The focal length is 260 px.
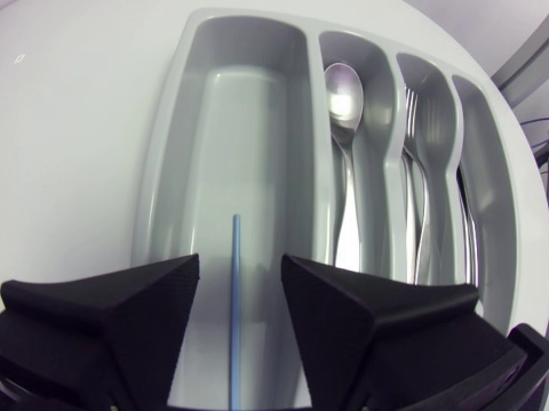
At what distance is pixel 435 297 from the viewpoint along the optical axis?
0.056 meters

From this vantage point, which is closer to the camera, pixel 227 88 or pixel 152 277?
pixel 152 277

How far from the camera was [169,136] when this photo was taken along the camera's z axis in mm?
122

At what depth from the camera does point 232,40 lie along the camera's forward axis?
6.49 inches

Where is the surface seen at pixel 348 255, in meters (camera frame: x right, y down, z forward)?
(0.051, 0.034, 0.171)

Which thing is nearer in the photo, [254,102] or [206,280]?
[206,280]

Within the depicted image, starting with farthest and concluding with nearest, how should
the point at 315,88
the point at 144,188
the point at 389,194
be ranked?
the point at 389,194 > the point at 315,88 > the point at 144,188

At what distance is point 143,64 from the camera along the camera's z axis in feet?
0.629

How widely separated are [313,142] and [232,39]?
0.108 meters

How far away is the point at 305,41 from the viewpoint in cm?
14.9

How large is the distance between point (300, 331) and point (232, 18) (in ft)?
0.640

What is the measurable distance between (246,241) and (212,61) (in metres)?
0.141

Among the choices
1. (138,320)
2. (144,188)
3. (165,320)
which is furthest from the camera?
(144,188)

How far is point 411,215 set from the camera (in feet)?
0.601

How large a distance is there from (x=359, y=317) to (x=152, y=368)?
0.069 metres

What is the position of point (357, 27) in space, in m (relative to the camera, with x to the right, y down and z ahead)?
(0.108, -0.212, 0.251)

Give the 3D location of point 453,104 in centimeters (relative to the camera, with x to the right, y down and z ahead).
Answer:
(15.2, -8.0, 16.7)

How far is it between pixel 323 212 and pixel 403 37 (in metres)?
0.311

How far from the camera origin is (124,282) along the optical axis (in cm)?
6.8

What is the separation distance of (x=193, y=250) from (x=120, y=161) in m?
0.088

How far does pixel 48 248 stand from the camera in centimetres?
13.9

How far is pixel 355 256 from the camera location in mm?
172

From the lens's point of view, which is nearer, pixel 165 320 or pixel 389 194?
pixel 165 320
